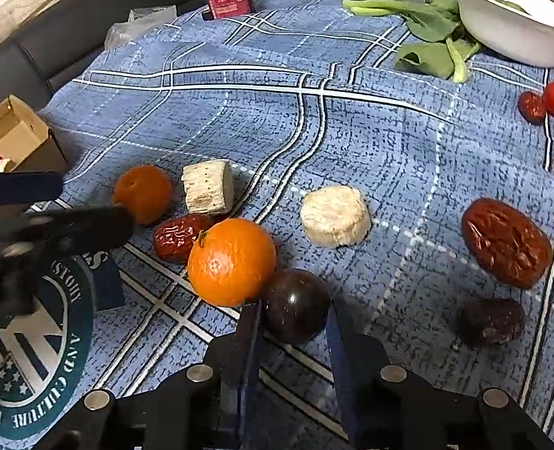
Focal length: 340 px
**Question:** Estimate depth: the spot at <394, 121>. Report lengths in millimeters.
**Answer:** 162 mm

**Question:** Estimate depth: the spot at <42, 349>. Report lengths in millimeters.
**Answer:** 139 mm

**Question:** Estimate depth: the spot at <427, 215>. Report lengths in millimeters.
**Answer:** 146 mm

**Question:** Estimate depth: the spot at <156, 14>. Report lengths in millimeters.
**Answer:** 719 mm

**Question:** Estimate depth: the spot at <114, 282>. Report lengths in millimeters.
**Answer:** 158 mm

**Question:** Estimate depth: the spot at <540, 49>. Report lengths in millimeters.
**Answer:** 186 mm

